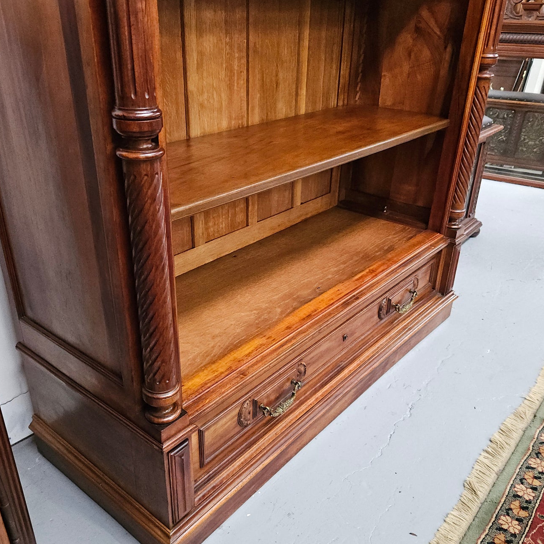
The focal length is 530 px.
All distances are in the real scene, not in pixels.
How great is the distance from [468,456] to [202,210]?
3.62 ft

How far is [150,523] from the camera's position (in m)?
1.22

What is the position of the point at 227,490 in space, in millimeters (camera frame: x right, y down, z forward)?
(-111, 541, 1305)

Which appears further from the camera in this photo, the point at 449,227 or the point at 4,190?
the point at 449,227

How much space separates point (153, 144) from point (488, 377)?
1.54m

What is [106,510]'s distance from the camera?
136 centimetres

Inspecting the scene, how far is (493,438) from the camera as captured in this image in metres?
1.62

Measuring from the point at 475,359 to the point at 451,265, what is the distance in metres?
0.38

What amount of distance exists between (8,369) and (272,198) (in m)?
1.00

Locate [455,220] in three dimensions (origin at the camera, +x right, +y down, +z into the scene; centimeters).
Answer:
(70, -20, 205)

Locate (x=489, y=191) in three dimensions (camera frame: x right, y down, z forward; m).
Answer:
(1.57, -0.58, 3.85)

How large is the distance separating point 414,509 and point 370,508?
0.11 meters

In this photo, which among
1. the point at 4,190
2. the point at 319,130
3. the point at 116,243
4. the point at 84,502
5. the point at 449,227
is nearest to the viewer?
the point at 116,243

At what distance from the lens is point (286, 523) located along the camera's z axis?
4.37 ft

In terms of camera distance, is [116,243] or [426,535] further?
[426,535]

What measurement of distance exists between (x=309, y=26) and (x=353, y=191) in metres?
0.73

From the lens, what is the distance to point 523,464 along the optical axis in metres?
1.54

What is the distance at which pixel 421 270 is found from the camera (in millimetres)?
1998

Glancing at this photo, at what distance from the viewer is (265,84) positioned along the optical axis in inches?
66.1

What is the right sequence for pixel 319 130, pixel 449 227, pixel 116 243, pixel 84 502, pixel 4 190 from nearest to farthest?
1. pixel 116 243
2. pixel 4 190
3. pixel 84 502
4. pixel 319 130
5. pixel 449 227

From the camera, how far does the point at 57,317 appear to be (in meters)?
1.23

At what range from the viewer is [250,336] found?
137 centimetres

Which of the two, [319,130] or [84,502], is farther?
[319,130]
